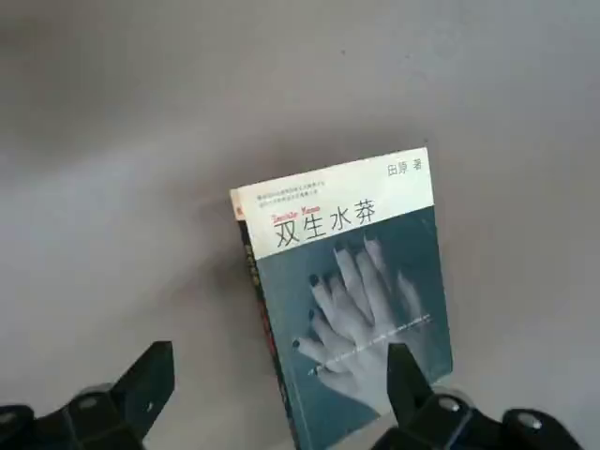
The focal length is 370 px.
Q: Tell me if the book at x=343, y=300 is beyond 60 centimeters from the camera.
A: no
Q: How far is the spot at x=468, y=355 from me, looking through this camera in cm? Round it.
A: 36 centimeters
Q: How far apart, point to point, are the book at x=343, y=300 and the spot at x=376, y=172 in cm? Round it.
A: 10 centimeters
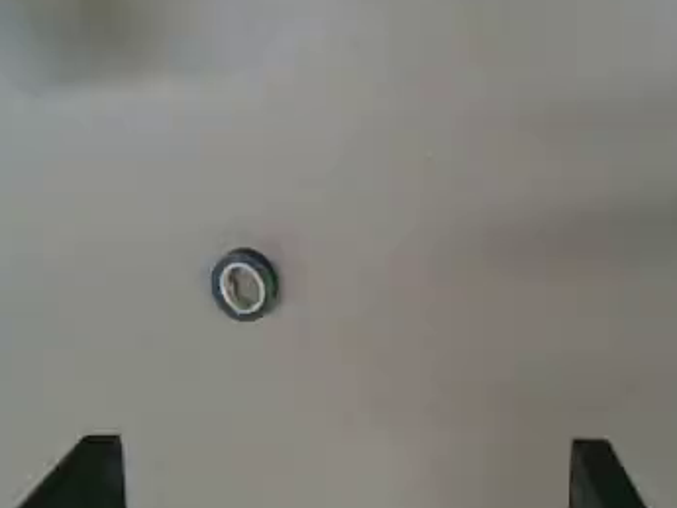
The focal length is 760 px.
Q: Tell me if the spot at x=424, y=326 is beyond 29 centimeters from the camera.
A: yes
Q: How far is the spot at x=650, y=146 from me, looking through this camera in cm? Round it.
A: 56 centimeters
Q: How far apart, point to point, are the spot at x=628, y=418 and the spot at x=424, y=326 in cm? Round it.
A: 19 centimeters
